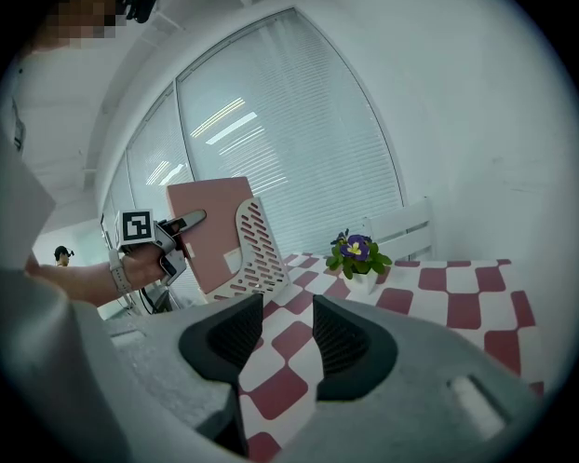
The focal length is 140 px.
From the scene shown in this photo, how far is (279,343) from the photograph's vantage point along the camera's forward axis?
24.6 cm

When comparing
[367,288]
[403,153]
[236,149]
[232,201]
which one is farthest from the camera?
[236,149]

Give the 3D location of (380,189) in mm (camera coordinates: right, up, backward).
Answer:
(414, 190, -562)

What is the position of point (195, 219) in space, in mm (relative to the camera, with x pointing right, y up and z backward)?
(-211, 26, -281)

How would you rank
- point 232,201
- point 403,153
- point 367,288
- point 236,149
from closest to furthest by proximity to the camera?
1. point 367,288
2. point 232,201
3. point 403,153
4. point 236,149

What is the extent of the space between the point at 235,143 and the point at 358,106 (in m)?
0.652

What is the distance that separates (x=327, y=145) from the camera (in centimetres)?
57.2

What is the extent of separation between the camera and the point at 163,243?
215 mm

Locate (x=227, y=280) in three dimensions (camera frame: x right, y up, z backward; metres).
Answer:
(-0.151, -0.121, -0.320)

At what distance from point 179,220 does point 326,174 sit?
0.589 m

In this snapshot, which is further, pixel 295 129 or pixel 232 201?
pixel 295 129

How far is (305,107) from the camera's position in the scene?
21.25 inches

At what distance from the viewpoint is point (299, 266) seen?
1.825 ft

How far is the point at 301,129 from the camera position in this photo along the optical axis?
0.577 m

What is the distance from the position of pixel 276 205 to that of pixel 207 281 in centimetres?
50.9

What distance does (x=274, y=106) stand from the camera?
0.571 meters

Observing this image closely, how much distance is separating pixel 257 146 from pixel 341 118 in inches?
17.00

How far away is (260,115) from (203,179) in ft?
1.687

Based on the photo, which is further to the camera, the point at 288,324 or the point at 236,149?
the point at 236,149

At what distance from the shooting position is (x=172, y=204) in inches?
10.09

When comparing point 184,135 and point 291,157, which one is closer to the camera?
point 291,157

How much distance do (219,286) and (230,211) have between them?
191 millimetres

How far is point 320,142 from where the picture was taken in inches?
22.61
